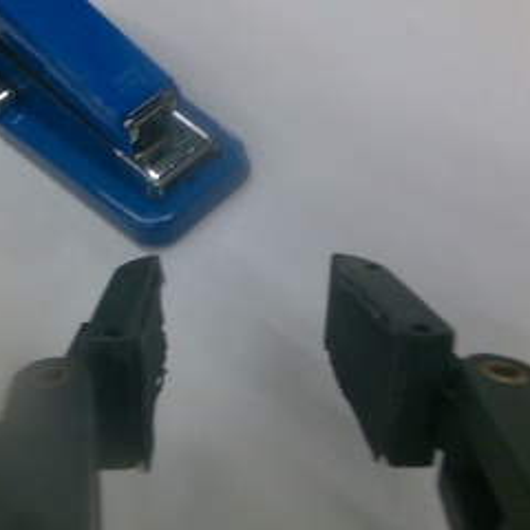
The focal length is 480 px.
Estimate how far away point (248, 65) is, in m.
0.19
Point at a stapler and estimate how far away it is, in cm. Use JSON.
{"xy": [56, 76], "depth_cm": 14.9}
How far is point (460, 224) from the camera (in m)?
0.14
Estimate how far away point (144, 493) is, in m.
0.12
